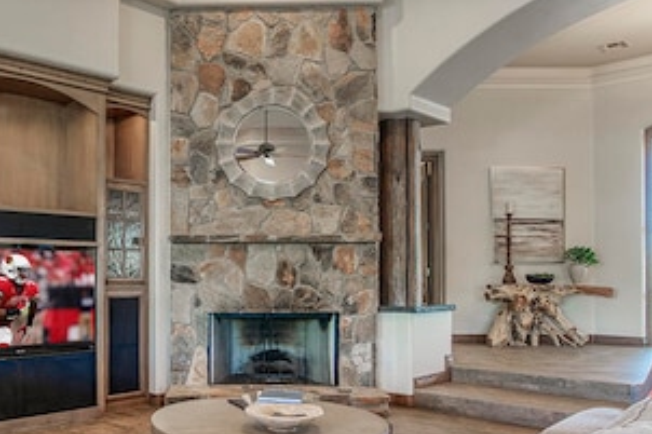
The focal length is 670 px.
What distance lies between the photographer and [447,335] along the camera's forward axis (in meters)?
6.31

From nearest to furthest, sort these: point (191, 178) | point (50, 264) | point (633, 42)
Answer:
point (50, 264) → point (191, 178) → point (633, 42)

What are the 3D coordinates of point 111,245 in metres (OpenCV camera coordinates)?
(-1.66, 0.21, 4.99)

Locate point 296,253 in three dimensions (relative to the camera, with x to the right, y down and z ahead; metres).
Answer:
(-0.26, 0.30, 5.49)

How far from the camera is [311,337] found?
562cm

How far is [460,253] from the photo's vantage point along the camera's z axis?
8631 mm

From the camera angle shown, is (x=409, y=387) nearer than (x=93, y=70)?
No

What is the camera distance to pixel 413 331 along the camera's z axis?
574 centimetres

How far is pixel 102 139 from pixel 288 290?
188 cm

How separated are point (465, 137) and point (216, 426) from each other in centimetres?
656

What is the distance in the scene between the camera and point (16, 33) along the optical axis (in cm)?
426

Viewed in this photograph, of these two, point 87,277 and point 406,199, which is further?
point 406,199

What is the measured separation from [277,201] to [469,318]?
395 centimetres

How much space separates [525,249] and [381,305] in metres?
3.44

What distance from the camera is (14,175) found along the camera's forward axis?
15.1 ft

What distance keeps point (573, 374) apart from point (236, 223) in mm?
3022

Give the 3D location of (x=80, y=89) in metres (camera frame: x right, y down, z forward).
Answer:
(-1.76, -0.92, 4.69)

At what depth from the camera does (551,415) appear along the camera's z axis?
5.07 m

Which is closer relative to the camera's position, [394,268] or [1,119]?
[1,119]

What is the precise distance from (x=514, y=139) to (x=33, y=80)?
6.09 metres

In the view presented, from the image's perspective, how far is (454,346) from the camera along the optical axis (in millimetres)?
8038

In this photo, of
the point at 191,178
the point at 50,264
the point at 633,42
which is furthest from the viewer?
the point at 633,42

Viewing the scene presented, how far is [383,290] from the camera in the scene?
5850 mm
